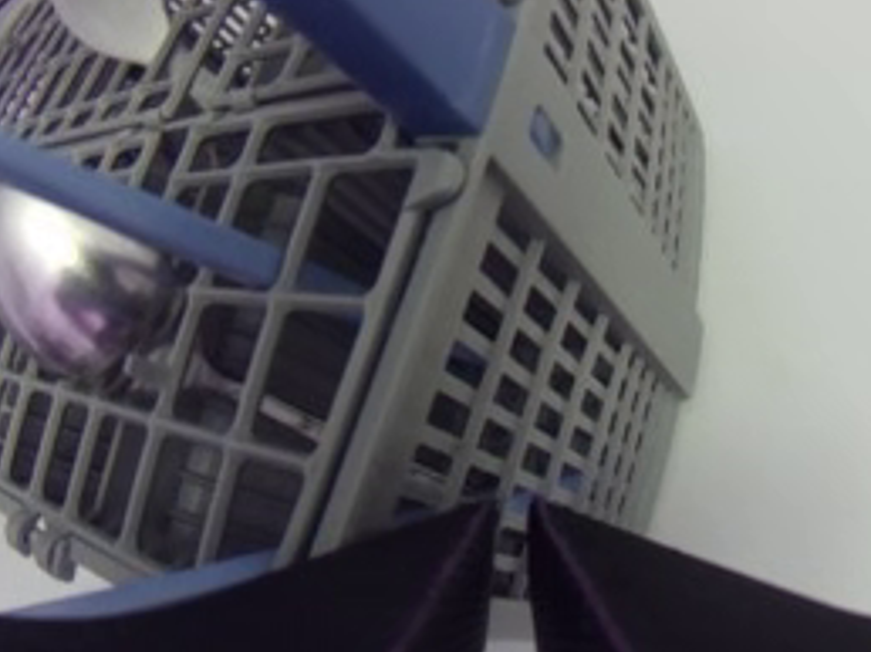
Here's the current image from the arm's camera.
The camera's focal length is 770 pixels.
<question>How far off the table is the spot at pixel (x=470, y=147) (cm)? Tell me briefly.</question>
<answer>It's 11.2 cm up.</answer>
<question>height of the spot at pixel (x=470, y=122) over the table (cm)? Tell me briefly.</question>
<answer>Its height is 11.4 cm.</answer>
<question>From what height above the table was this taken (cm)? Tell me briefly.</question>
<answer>It's 18.1 cm up.</answer>
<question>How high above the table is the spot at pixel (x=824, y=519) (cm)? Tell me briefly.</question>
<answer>It's 0.0 cm up.</answer>
